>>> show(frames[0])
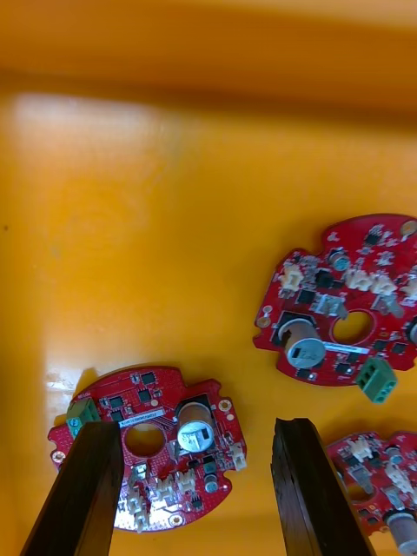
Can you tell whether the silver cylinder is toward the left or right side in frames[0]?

right

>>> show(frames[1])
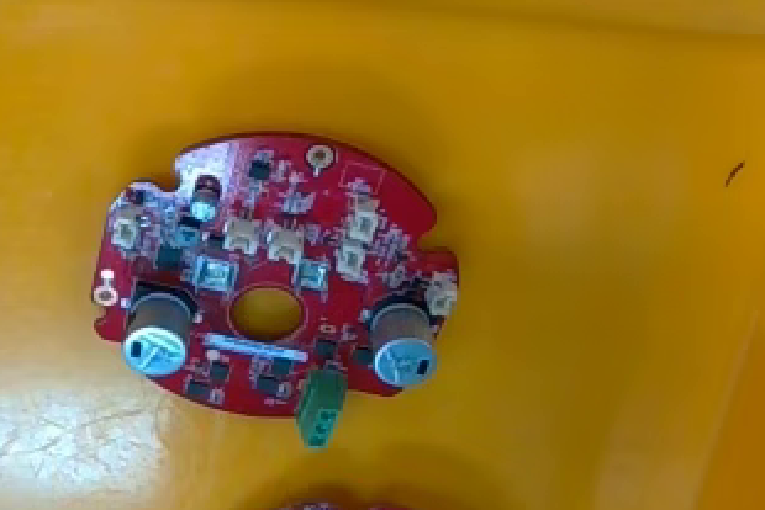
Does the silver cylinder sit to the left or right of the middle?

left

